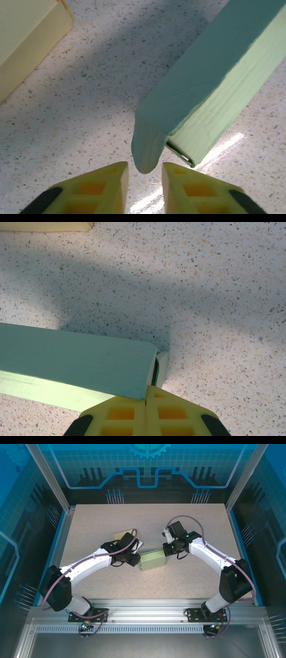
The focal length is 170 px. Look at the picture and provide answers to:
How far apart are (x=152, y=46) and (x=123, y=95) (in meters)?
0.070

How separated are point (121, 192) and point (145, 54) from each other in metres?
0.173

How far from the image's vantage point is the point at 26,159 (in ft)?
0.646

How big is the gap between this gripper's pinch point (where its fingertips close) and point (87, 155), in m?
0.129

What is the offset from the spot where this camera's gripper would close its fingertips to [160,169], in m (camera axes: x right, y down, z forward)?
(0.019, 0.041, 0.113)

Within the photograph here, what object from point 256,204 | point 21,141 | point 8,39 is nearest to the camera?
point 256,204

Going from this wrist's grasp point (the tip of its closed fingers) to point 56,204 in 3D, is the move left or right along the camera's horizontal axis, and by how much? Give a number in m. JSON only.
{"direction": "left", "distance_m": 0.029}

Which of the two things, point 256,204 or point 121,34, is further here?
point 121,34

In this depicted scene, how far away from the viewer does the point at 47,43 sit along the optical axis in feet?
0.617

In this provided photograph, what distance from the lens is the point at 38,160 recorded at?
198 millimetres

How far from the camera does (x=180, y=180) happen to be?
0.228ft

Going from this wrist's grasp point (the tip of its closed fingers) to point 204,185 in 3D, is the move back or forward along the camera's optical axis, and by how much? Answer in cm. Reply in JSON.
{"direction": "back", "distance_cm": 2.5}

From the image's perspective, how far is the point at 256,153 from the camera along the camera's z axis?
21.5 cm

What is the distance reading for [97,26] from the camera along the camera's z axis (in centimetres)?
20.7

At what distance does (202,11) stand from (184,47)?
0.173 feet

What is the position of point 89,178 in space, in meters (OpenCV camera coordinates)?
(-0.022, 0.029, 0.070)

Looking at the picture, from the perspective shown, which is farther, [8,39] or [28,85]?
[28,85]

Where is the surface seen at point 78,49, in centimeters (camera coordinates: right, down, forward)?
(-7.6, -6.7, 20.4)

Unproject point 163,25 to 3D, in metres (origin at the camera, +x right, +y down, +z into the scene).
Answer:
(0.025, -0.099, 0.212)

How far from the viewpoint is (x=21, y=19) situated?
0.160 metres

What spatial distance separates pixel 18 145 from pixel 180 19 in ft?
0.795

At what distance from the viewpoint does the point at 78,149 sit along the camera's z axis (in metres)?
0.201

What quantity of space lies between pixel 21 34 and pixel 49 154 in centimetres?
12.8

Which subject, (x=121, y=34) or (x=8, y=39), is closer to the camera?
(x=8, y=39)

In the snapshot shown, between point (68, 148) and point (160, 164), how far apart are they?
10.9cm

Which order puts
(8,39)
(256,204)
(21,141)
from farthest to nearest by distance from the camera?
(21,141), (8,39), (256,204)

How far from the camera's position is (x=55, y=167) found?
19.9cm
